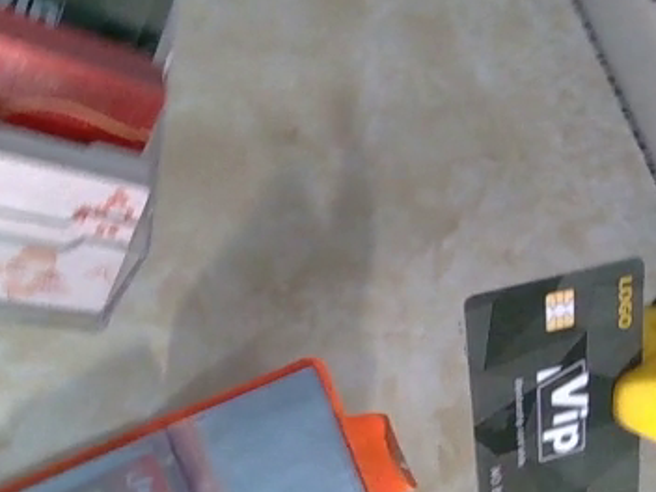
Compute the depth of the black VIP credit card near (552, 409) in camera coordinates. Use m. Roughly 0.20 m.
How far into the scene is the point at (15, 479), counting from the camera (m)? Its depth is about 0.25 m.
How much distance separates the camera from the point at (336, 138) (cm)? 41 cm, roughly.
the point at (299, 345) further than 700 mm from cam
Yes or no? No.
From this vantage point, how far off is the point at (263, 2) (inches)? Roughly 16 in.
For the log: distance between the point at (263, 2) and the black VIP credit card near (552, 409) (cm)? Around 29 cm.
